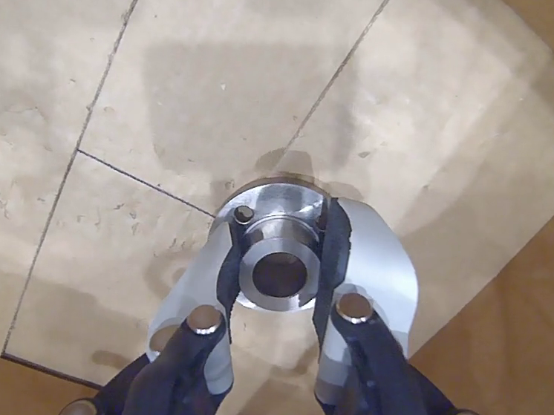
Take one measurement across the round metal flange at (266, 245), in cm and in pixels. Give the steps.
Real size ≈ 4.5 cm
Edge pixels: (259, 307), (274, 178)
Size in pixels = √((274 − 259)² + (307 − 178)²) = 130 px
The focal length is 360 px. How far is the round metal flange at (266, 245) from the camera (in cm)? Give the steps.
Depth = focal length × real size ÷ size in pixels = 360 × 4.5 ÷ 130 = 12.5 cm
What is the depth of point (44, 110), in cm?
10.9
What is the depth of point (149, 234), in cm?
13.2
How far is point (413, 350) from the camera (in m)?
0.171
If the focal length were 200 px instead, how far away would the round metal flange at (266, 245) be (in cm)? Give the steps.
Depth = focal length × real size ÷ size in pixels = 200 × 4.5 ÷ 130 = 6.9 cm
